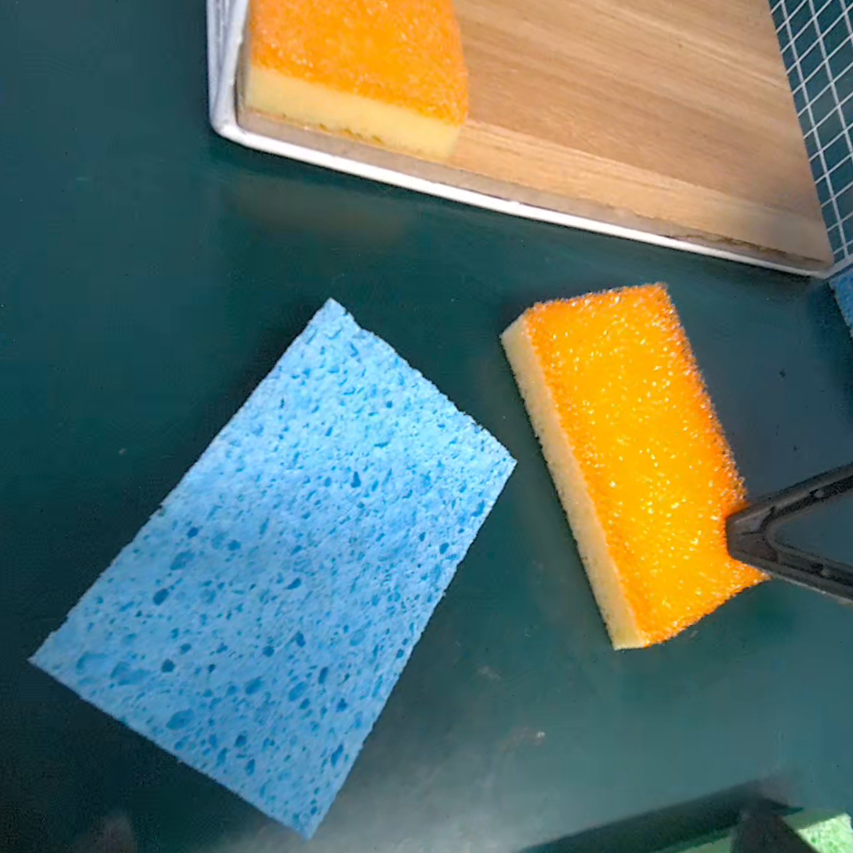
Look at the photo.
If this photo were rotated 180 degrees, would the blue sponge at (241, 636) end up left of centre? no
Moving the blue sponge away from the photo's centre by pulling: which side is the puller on, right or left? left
